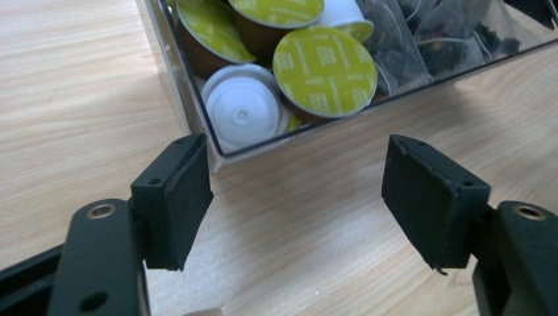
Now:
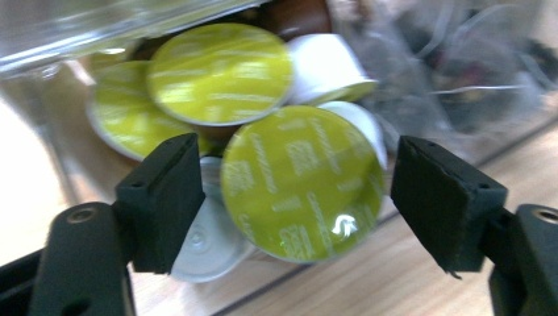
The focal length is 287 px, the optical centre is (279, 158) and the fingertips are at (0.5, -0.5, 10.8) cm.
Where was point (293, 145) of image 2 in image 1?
[321, 48]
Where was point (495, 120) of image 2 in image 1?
[450, 69]
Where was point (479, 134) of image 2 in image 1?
[438, 77]
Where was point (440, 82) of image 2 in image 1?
[417, 38]
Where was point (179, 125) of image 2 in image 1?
[235, 38]
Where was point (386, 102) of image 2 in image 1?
[378, 52]
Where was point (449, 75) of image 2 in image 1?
[424, 33]
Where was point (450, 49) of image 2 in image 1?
[426, 18]
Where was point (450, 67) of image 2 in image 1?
[425, 27]
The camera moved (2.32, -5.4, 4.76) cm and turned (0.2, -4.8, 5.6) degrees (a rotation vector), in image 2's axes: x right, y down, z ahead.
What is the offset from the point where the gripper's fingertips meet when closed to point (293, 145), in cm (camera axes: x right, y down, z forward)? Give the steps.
Match in image 1: (321, 48)
Lens distortion: small
With the camera's turn undone = (321, 48) rotated by (-0.2, 4.8, -5.6) degrees = (335, 43)
Shift in y = 43 - 145 = -102 px
Pixels from centre = 43 - 158 = -115 px
Depth = (focal length * move down - pixels from centre * move ahead) / shift = (287 * (-5.4) - (-115) * 4.76) / (-102) = (-1549.8 - (-547.4)) / (-102) = -1002.4 / (-102) = 9.8 cm
Right of the camera = (x - centre x) * depth / focal length = (293 - 279) * 9.8 / 287 = 0.5 cm
Down from the camera = (y - centre y) * depth / focal length = (145 - 158) * 9.8 / 287 = -0.4 cm
From the fingertips = (right, down, depth) - fingertips = (0.5, -0.4, 9.8) - (0.5, -0.5, 10.8) = (0.0, 0.1, -1.0) cm
Between the fingers? yes
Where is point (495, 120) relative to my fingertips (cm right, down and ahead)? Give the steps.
Match in image 1: (450, 69)
Lens distortion: small
With the camera's turn undone = (450, 69) rotated by (-0.2, 4.8, -5.6) degrees = (474, 47)
Shift in y = 47 - 120 = -73 px
Pixels from centre = 47 - 158 = -111 px
Depth = (focal length * move down - pixels from centre * move ahead) / shift = (287 * (-5.4) - (-111) * 4.76) / (-73) = (-1549.8 - (-528.36)) / (-73) = -1021.44 / (-73) = 14.0 cm
Right of the camera: about 10.7 cm
Down from the camera: about -1.9 cm
From the fingertips = (right, down, depth) - fingertips = (10.7, -1.9, 14.0) - (0.5, -0.5, 10.8) = (10.2, -1.4, 3.2) cm
Between the fingers? no
